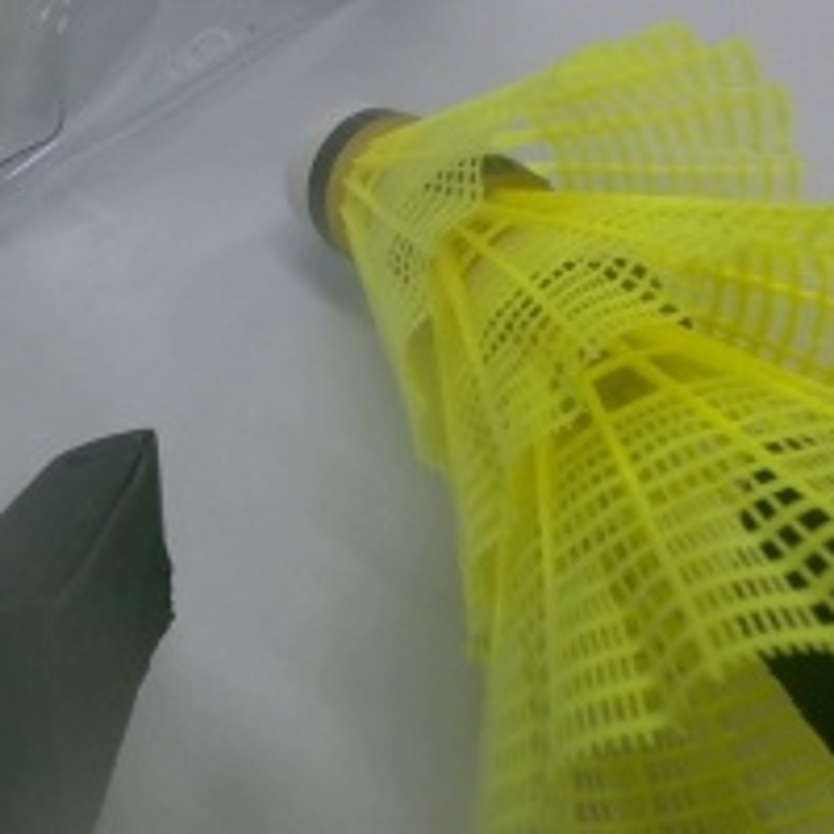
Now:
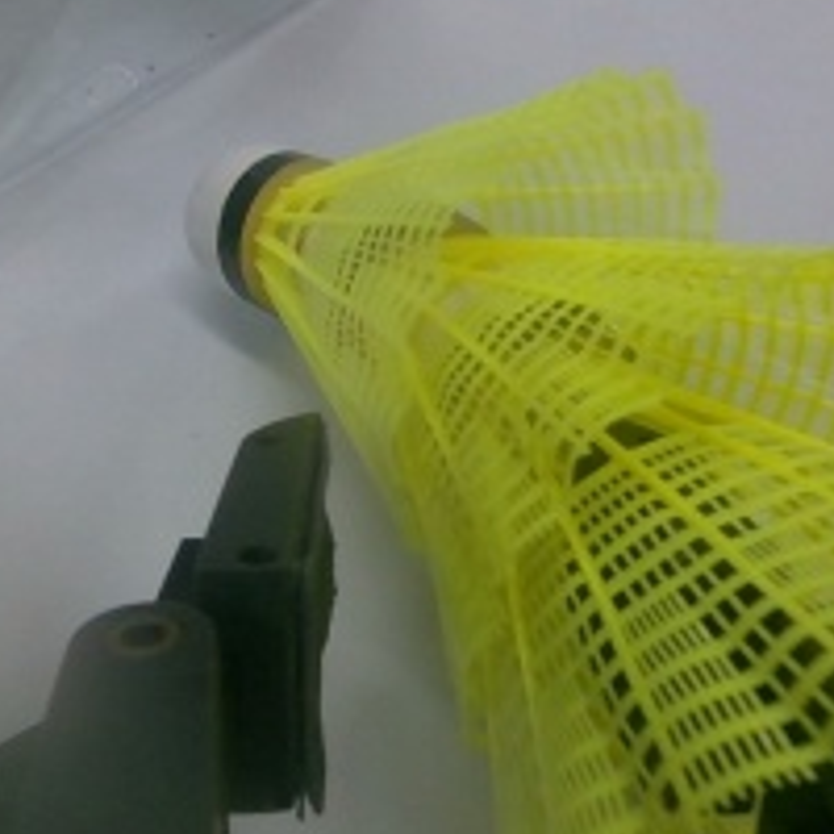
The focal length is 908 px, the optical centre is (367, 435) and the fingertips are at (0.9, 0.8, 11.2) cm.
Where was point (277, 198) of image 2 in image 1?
[367, 147]
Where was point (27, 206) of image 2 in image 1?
[136, 156]
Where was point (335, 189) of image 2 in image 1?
[412, 140]
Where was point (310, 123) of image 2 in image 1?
[402, 79]
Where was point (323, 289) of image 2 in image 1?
[388, 224]
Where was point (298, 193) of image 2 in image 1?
[384, 143]
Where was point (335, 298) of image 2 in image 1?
[398, 232]
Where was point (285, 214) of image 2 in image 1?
[372, 160]
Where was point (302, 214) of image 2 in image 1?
[385, 158]
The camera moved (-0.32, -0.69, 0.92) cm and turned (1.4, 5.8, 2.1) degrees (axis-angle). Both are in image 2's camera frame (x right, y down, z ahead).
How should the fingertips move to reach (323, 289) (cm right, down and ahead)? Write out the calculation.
Same point in image 1: (388, 224)
Lens distortion: small
Corrected for the turn = (388, 224) rotated by (-1.4, -5.8, -2.1) degrees = (289, 248)
Parallax in y = 248 − 289 = -41 px
Pixels from centre = 248 − 435 = -187 px
Depth = (focal length × move down − pixels from centre × move ahead) / parallax = (908 × (-0.69) − (-187) × 0.92) / (-41) = (-626.52 − (-172.04)) / (-41) = -454.48 / (-41) = 11.1 cm
Right of the camera = (x − centre x) × depth / focal length = (323 − 367) × 11.1 / 908 = -0.5 cm
Down from the camera = (y − centre y) × depth / focal length = (289 − 435) × 11.1 / 908 = -1.8 cm
From the fingertips = (right, down, depth) − fingertips = (-0.5, -1.8, 11.1) − (0.9, 0.8, 11.2) = (-1.4, -2.6, -0.1) cm
Between the fingers? no
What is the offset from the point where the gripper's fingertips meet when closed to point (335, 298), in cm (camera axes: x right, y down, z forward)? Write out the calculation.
Same point in image 1: (398, 232)
Lens distortion: small
Corrected for the turn = (398, 232) rotated by (-1.4, -5.8, -2.1) degrees = (299, 255)
Parallax in y = 255 − 298 = -43 px
Pixels from centre = 255 − 435 = -180 px
Depth = (focal length × move down − pixels from centre × move ahead) / parallax = (908 × (-0.69) − (-180) × 0.92) / (-43) = (-626.52 − (-165.6)) / (-43) = -460.92 / (-43) = 10.7 cm
Right of the camera = (x − centre x) × depth / focal length = (335 − 367) × 10.7 / 908 = -0.4 cm
Down from the camera = (y − centre y) × depth / focal length = (298 − 435) × 10.7 / 908 = -1.6 cm
From the fingertips = (right, down, depth) − fingertips = (-0.4, -1.6, 10.7) − (0.9, 0.8, 11.2) = (-1.3, -2.4, -0.5) cm
Between the fingers? no
